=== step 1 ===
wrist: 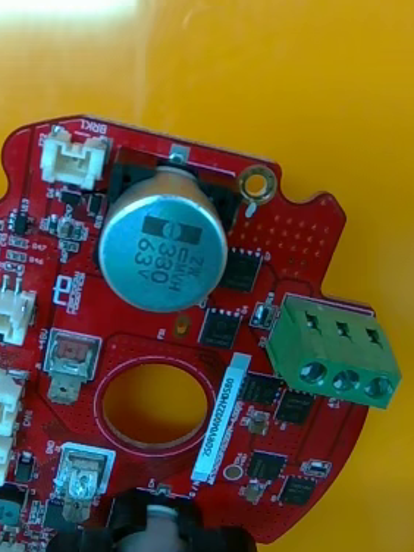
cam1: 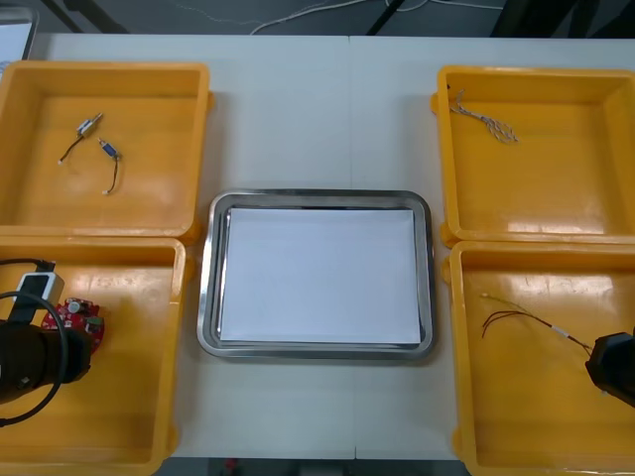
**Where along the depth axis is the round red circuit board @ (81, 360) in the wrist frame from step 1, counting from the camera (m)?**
0.097 metres.

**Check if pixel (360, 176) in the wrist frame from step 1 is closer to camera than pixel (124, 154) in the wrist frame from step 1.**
No.

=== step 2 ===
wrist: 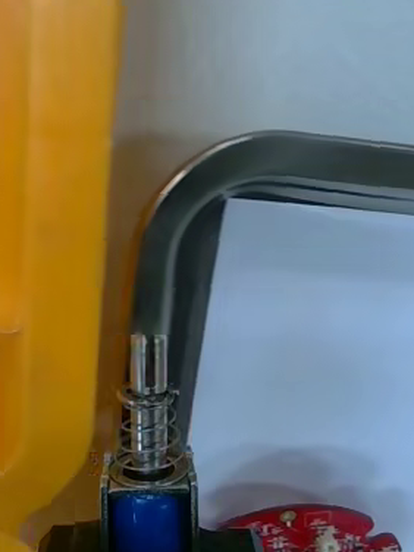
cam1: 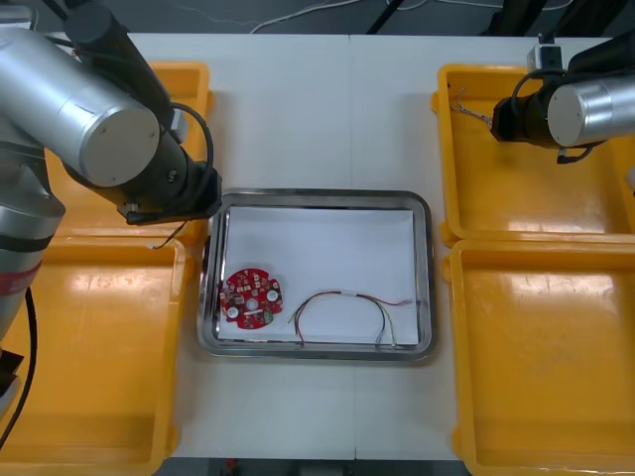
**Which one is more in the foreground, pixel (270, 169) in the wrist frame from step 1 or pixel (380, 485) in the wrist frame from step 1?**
Pixel (270, 169) in the wrist frame from step 1.

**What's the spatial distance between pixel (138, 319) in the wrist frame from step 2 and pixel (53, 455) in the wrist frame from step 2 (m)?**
0.048 metres.

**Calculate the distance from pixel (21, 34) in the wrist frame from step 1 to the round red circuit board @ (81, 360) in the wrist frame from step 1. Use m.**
0.058 metres.

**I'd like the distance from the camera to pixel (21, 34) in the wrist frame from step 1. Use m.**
0.099 metres.

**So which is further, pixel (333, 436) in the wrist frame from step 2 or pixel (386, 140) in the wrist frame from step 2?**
Pixel (333, 436) in the wrist frame from step 2.

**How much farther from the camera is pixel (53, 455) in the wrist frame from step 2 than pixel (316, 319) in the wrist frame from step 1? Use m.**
0.037 metres.

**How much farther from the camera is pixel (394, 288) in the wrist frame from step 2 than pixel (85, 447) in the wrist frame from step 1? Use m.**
0.102 metres.

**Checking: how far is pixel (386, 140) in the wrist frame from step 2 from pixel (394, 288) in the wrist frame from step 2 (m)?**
0.051 metres.

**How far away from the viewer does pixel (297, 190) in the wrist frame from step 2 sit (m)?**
0.184 metres.

